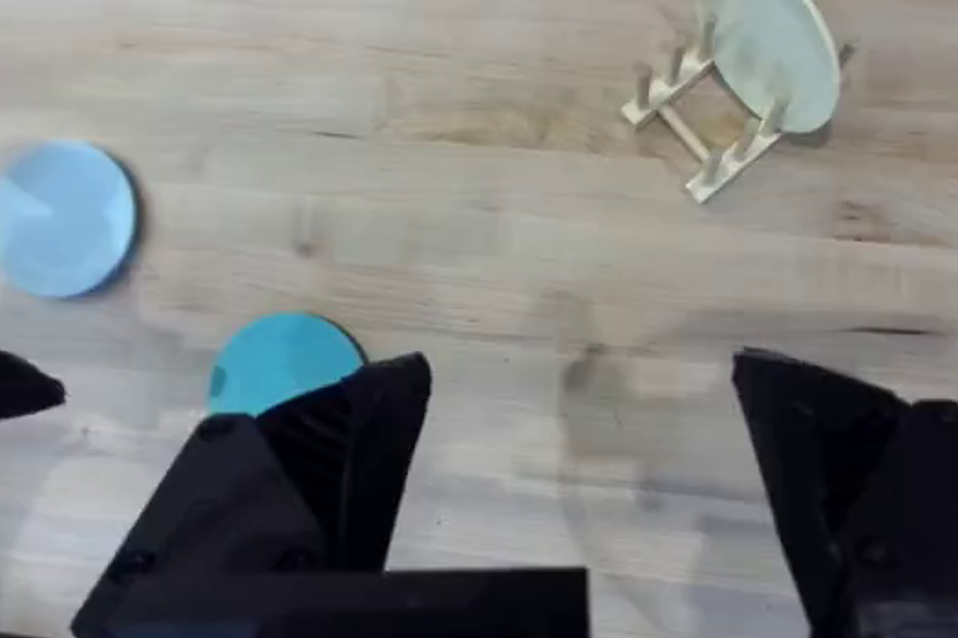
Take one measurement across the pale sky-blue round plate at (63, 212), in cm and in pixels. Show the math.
True span ~ 11.5 cm
Edge pixels: (51, 297), (69, 141)
Span in the image = sqrt((69 - 51)**2 + (297 - 141)**2) = 157 px
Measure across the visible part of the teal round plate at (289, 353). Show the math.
True span ~ 10.3 cm
Edge pixels: (211, 386), (343, 331)
Span in the image = sqrt((343 - 211)**2 + (386 - 331)**2) = 143 px
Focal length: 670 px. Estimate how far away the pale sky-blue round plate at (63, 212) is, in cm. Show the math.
Depth = focal length * true span / span in the image = 670 * 11.5 / 157 = 49.1 cm
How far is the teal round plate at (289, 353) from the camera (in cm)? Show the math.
Depth = focal length * true span / span in the image = 670 * 10.3 / 143 = 48.3 cm
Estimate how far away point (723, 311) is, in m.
0.450
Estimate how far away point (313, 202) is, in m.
0.477
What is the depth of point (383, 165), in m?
0.474
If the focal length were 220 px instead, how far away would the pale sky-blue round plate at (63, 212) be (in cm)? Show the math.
Depth = focal length * true span / span in the image = 220 * 11.5 / 157 = 16.1 cm
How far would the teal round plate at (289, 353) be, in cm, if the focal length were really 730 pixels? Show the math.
Depth = focal length * true span / span in the image = 730 * 10.3 / 143 = 52.6 cm
